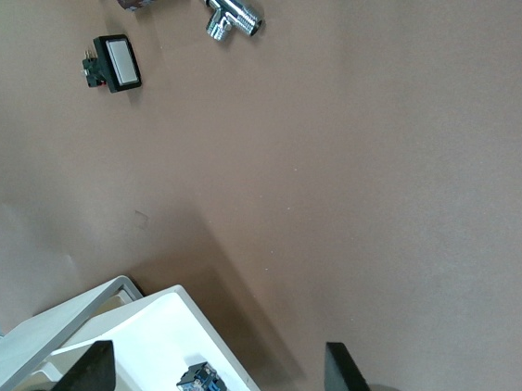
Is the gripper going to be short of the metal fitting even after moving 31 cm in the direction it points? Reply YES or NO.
NO
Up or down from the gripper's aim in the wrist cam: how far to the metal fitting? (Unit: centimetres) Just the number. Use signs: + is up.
21.9
